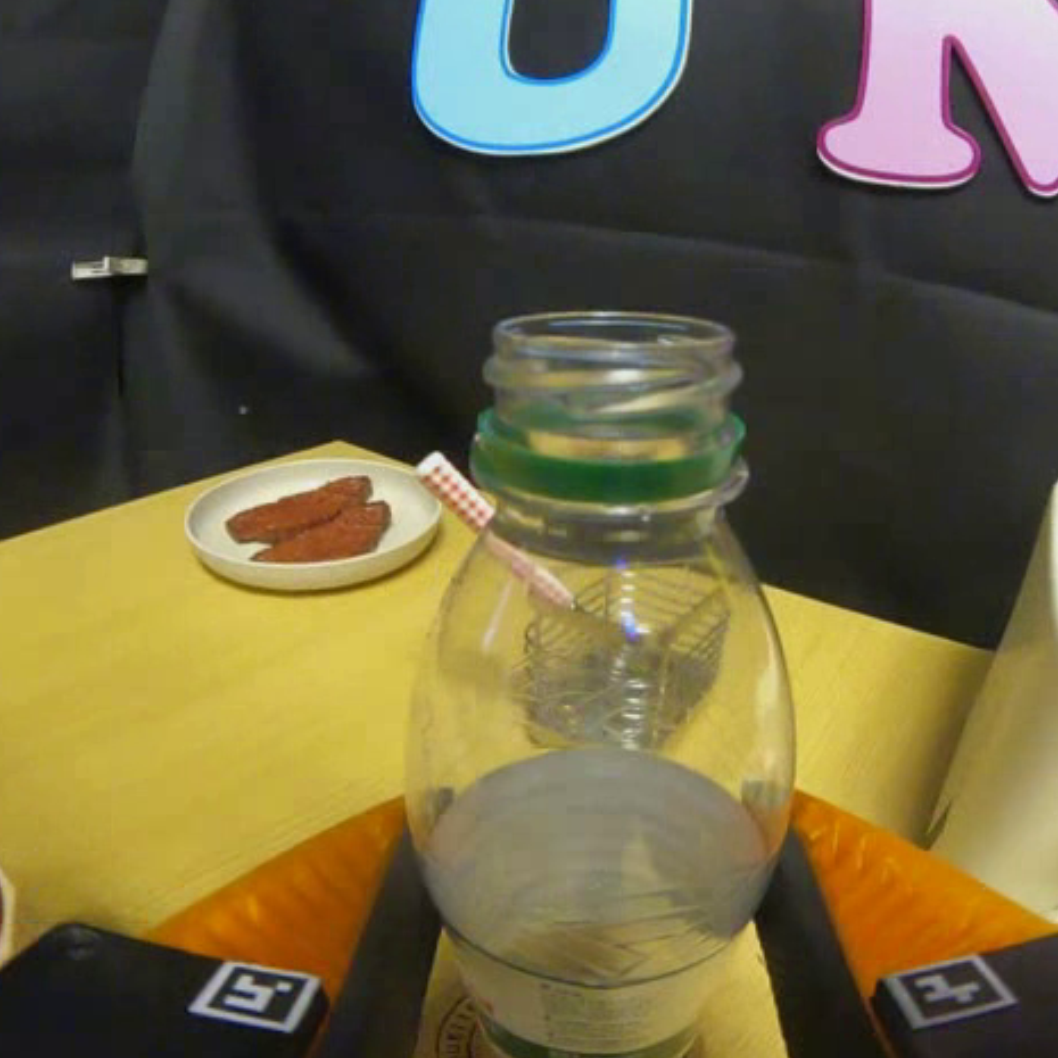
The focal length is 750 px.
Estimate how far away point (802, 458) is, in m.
0.532
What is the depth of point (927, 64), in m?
0.383
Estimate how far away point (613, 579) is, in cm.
8.9
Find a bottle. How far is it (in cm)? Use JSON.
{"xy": [599, 756], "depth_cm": 9.0}
